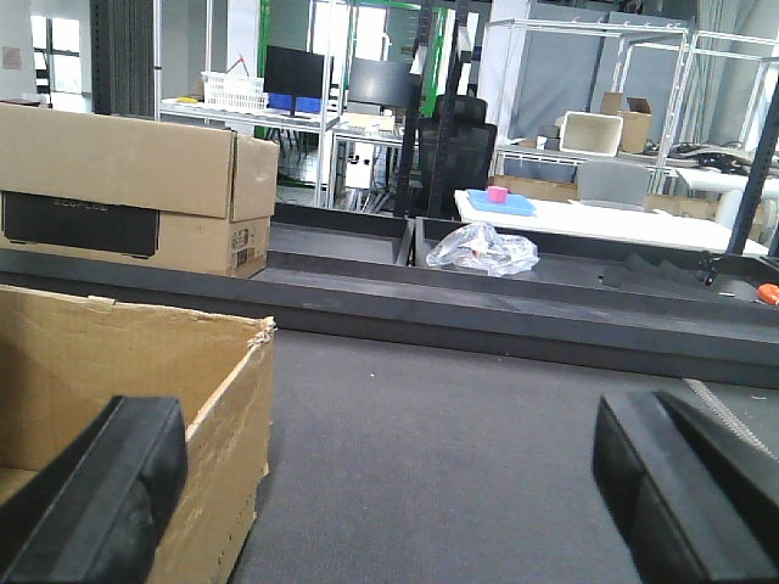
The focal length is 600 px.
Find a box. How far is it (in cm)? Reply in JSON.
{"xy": [99, 187], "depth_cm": 89.8}
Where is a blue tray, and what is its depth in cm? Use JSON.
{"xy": [517, 206], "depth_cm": 230.7}
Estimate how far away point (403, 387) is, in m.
0.80
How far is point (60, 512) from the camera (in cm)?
7.6
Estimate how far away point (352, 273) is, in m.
1.18
